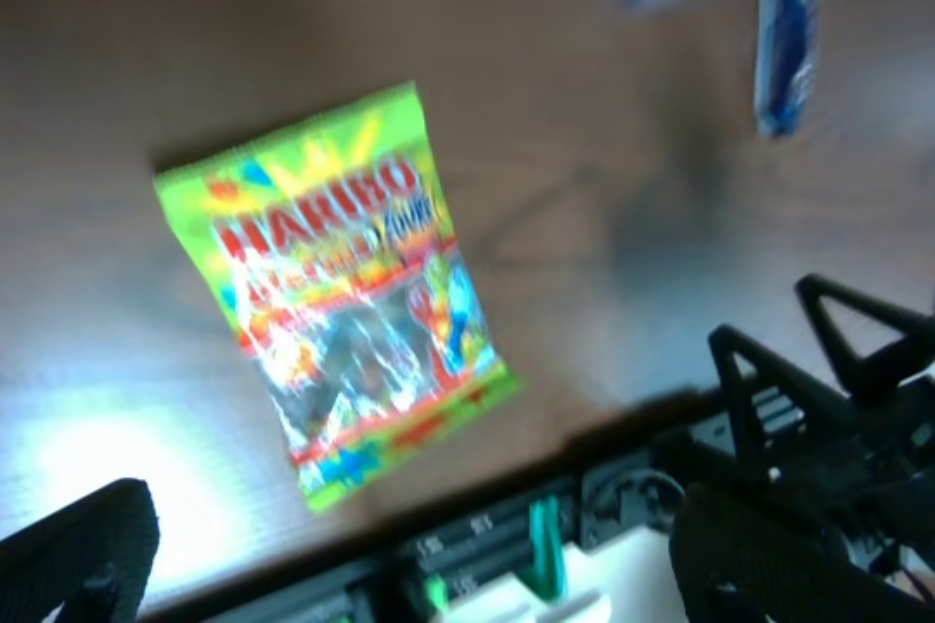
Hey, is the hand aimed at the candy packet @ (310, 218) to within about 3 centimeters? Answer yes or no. no
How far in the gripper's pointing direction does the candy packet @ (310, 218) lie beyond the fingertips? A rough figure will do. roughly 19 centimeters
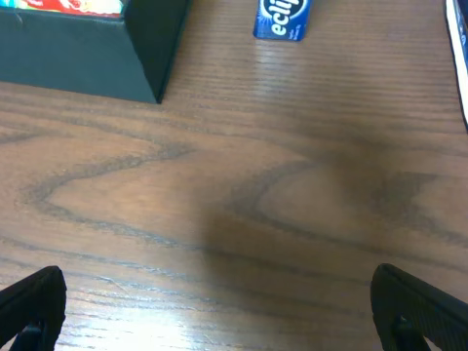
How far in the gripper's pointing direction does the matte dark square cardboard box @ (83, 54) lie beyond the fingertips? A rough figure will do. roughly 13 centimeters
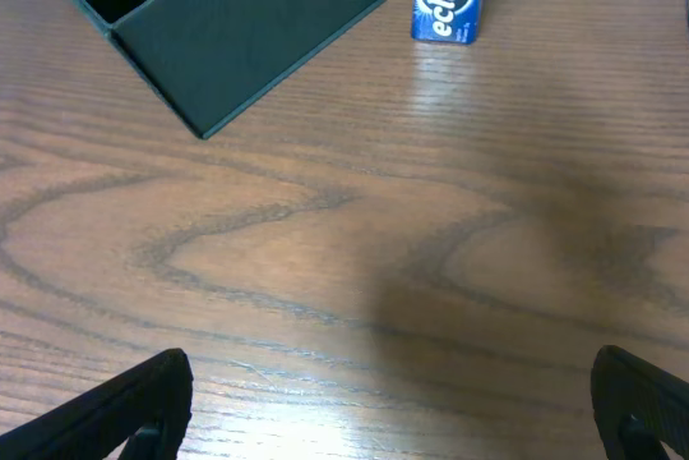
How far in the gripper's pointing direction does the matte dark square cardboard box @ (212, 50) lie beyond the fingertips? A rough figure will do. roughly 15 centimeters
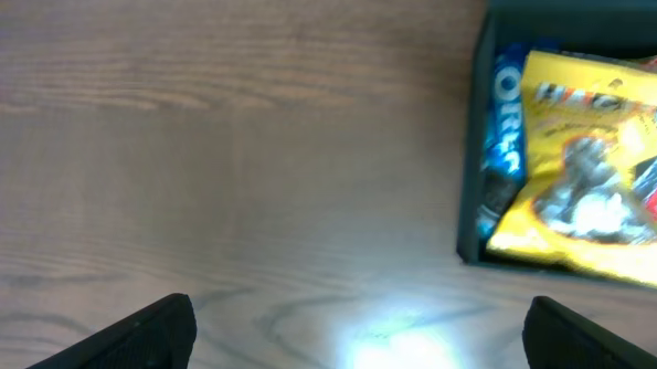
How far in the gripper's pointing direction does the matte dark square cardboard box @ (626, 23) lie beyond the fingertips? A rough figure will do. roughly 20 centimeters
